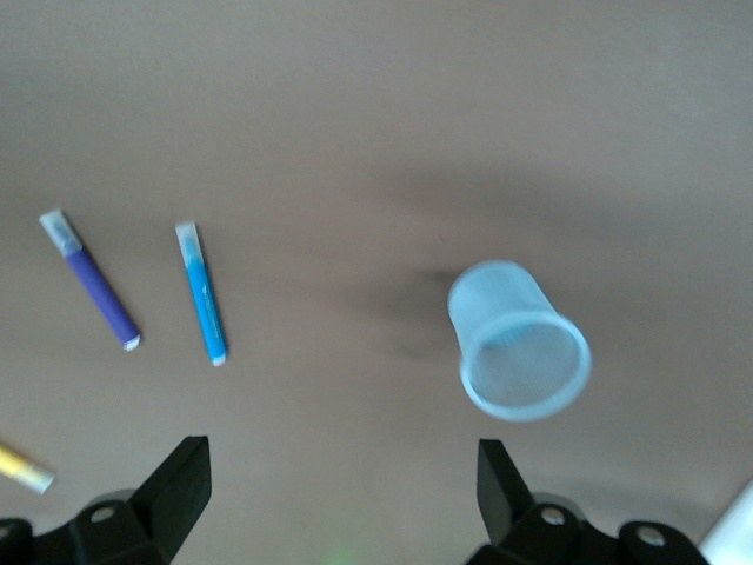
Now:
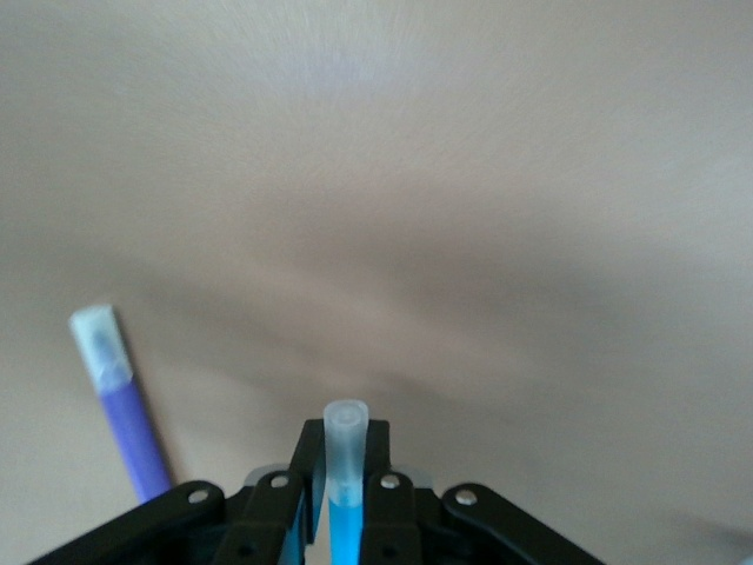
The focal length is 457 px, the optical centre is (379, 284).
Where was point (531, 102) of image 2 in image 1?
[226, 55]
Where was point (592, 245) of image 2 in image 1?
[286, 122]
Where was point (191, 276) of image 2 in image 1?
[94, 183]
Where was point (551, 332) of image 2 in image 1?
[285, 174]
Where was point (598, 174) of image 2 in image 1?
[273, 84]
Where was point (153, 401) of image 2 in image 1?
[97, 261]
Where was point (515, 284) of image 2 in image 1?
[256, 151]
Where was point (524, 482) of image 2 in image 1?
[307, 266]
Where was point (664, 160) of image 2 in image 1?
[302, 69]
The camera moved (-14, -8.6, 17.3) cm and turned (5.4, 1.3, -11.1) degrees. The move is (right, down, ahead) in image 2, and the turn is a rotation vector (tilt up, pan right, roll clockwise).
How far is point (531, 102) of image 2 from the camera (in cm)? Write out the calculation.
Match in image 1: (226, 55)
Lens distortion: small
Corrected for the turn = (226, 55) rotated by (-5.4, -1.3, 11.1) degrees = (263, 80)
Disparity in x = 263 - 531 = -268 px
Pixels from centre = 263 - 379 = -116 px
Depth = (focal length × move right - pixels from centre × move ahead) / disparity = (457 × (-14) - (-116) × 17.3) / (-268) = (-6398 - (-2006.8)) / (-268) = -4391.2 / (-268) = 16.4 cm
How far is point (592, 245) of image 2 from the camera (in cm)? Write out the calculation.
Match in image 1: (286, 122)
Lens distortion: small
Corrected for the turn = (286, 122) rotated by (-5.4, -1.3, 11.1) degrees = (306, 153)
Disparity in x = 306 - 592 = -286 px
Pixels from centre = 306 - 379 = -73 px
Depth = (focal length × move right - pixels from centre × move ahead) / disparity = (457 × (-14) - (-73) × 17.3) / (-286) = (-6398 - (-1262.9)) / (-286) = -5135.1 / (-286) = 18.0 cm
